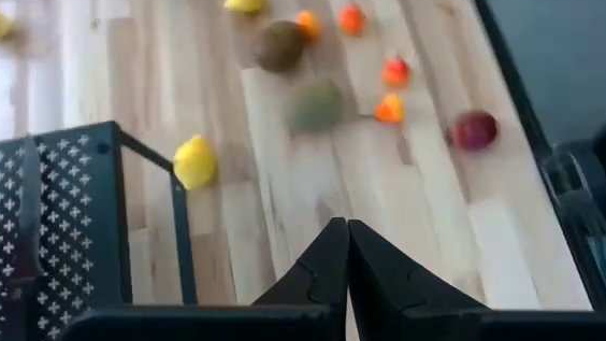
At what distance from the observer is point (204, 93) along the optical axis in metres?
0.44

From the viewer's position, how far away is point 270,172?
0.41m

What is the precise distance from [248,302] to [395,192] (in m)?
0.20

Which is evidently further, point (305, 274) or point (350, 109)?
point (350, 109)

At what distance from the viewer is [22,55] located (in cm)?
47.8

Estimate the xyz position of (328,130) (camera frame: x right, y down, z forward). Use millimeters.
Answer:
(31, -47, 419)

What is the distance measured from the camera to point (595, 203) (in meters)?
0.33

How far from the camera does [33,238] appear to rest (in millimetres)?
257

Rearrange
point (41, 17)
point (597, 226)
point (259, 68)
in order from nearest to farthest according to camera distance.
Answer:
1. point (597, 226)
2. point (259, 68)
3. point (41, 17)

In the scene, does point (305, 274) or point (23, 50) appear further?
point (23, 50)

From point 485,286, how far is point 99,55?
1.798 feet

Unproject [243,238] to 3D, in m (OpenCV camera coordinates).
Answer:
(-0.066, 0.075, 0.386)

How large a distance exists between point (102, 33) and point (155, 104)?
0.14m

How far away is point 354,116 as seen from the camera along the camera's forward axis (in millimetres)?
422

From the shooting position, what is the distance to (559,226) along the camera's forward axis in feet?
1.21

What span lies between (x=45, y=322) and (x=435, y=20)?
1.680ft

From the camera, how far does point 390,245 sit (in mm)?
83

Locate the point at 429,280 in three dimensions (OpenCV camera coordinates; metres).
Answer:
(0.024, 0.021, 0.065)

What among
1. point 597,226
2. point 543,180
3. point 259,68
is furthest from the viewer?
point 259,68

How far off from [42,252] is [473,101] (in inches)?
17.84

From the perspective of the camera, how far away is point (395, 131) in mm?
413

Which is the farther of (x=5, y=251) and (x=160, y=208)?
(x=160, y=208)

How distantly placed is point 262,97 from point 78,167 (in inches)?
8.76
